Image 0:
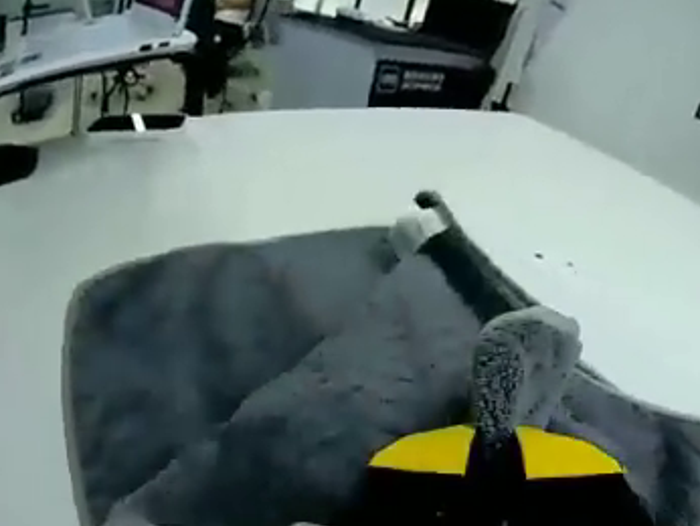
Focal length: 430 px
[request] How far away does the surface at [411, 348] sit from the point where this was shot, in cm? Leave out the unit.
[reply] 25.3
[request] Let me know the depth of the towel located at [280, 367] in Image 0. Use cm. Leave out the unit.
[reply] 23.3
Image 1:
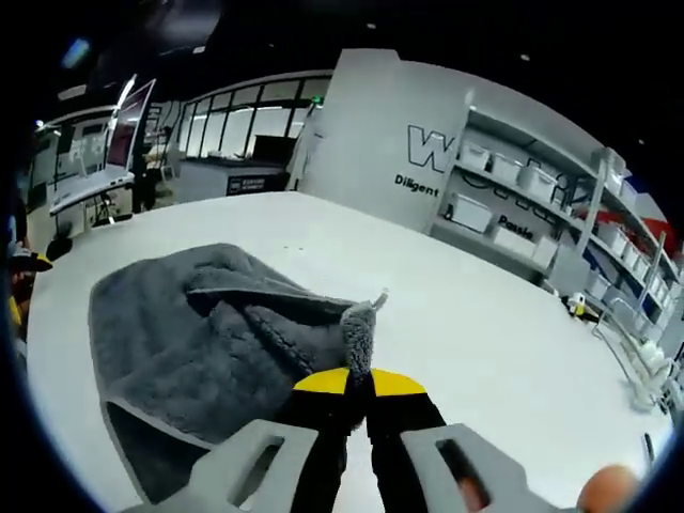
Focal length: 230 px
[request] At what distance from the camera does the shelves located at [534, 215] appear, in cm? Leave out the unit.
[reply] 190.0
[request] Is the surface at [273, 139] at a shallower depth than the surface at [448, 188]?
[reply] No
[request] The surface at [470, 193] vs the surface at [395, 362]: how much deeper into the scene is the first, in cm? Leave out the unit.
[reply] 190.3
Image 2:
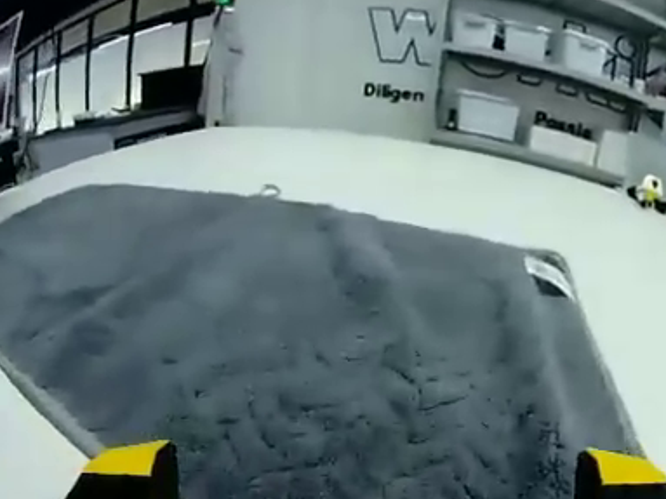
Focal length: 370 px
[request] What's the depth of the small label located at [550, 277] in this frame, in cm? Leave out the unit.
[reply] 26.8
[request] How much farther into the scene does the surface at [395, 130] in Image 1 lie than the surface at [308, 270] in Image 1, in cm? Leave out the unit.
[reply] 183.3
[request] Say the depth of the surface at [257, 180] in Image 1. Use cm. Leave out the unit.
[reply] 218.6
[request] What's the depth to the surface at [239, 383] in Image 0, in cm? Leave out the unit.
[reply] 21.9
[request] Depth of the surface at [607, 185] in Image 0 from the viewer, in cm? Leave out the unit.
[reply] 63.8
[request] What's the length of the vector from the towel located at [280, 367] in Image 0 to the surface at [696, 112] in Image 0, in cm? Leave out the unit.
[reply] 256.8
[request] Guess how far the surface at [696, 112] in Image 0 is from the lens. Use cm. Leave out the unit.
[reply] 169.5
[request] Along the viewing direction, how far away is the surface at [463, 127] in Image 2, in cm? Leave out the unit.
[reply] 215.6
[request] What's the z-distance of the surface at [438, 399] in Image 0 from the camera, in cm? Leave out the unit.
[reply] 21.3
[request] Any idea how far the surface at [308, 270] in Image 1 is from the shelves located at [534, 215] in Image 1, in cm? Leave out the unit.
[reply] 265.4
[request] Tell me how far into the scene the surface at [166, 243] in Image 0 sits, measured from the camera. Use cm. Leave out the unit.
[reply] 34.0
